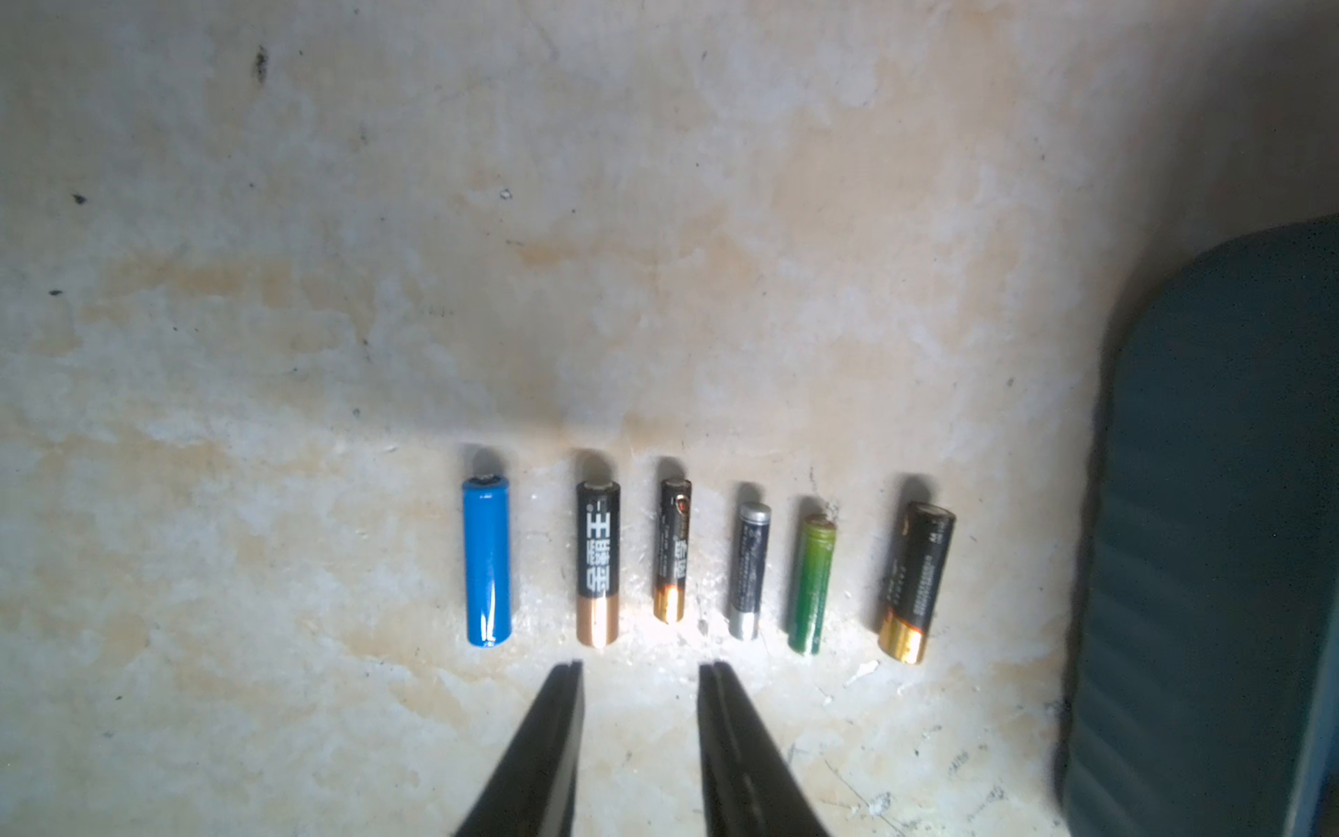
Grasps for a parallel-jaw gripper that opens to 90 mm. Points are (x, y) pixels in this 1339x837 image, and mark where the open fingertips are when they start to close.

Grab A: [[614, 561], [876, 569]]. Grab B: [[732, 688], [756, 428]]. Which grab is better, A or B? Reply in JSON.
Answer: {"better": "B", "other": "blocked"}

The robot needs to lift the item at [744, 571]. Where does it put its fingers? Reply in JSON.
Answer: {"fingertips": [[729, 672], [764, 449]]}

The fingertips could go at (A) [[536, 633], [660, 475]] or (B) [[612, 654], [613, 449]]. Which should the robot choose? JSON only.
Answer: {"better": "B", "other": "slips"}

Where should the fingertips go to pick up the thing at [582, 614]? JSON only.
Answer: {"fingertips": [[590, 652], [604, 452]]}

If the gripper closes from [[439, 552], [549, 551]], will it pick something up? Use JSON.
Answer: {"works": true}

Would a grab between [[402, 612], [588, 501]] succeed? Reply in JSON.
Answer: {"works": false, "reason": "blocked"}

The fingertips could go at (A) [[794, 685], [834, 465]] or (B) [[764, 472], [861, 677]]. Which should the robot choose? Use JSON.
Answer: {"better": "A", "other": "slips"}

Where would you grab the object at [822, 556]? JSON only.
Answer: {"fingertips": [[789, 661], [828, 492]]}

